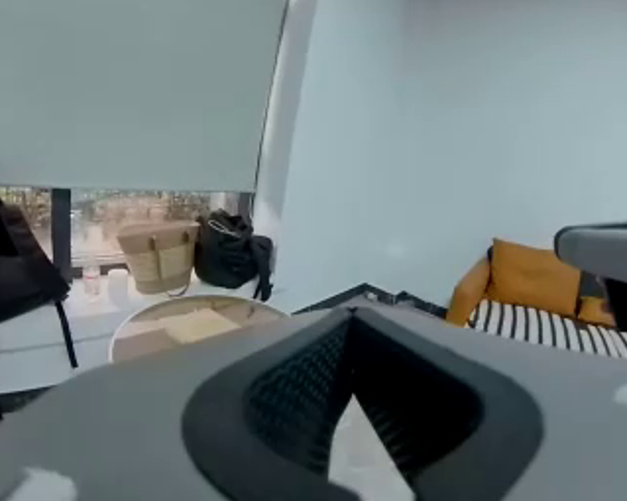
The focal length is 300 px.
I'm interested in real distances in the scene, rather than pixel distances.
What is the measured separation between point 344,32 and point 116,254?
1.626 m

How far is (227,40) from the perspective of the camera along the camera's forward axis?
3.781 feet

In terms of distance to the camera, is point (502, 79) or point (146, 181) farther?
point (502, 79)

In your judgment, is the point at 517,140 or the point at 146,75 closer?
the point at 146,75

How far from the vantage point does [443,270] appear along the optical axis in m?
2.099

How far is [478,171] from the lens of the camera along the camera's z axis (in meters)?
1.784

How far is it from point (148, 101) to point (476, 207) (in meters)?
2.006

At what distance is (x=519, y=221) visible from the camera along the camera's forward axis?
5.513ft

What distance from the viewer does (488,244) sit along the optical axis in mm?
1850

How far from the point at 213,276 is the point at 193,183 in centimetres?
43.2

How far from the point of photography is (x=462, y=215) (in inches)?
75.64

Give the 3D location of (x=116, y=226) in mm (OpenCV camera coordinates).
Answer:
(-888, -65, 1262)

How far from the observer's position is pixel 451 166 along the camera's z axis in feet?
6.224

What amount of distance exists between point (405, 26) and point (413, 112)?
2.323 feet

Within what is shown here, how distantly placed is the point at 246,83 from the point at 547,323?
1999mm

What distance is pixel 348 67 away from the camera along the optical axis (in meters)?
1.485

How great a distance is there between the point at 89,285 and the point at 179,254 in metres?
0.381

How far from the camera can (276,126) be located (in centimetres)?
146.4

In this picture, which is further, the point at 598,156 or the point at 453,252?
the point at 453,252

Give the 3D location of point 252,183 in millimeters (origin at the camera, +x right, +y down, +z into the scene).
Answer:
(-337, -352, 1588)

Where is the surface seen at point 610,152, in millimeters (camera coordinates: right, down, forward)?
(1789, -475, 1208)
